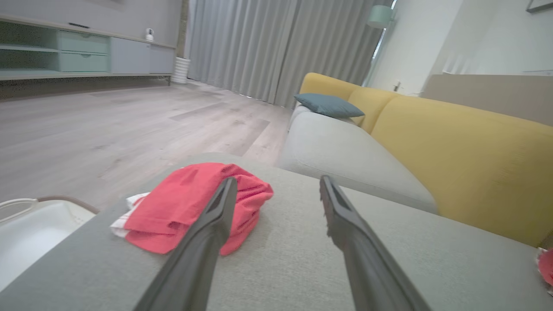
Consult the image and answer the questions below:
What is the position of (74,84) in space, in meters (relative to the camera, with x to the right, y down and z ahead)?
(-1.875, -0.748, 1.866)

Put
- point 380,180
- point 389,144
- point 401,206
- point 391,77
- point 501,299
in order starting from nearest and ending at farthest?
1. point 501,299
2. point 401,206
3. point 380,180
4. point 389,144
5. point 391,77

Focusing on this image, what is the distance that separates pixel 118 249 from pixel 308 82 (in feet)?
9.56

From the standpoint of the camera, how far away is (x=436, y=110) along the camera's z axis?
3.238ft

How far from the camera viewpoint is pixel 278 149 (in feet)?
5.65

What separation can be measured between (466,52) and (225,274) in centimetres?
221.4

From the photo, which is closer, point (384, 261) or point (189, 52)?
point (384, 261)

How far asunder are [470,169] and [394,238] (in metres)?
0.55

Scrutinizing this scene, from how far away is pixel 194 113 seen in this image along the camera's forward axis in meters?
2.00

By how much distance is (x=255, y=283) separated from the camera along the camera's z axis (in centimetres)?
23.7

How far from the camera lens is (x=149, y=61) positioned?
230.0 cm

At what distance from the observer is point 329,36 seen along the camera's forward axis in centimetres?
329.3

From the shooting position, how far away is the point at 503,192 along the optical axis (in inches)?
23.44

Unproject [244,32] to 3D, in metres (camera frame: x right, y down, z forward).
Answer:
(-0.528, -2.153, 3.401)

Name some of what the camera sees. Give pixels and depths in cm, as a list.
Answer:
- blue cushion (328,105): 173.8 cm

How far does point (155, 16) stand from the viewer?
8.462 ft

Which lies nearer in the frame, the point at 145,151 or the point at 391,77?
the point at 145,151

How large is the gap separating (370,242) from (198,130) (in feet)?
5.64
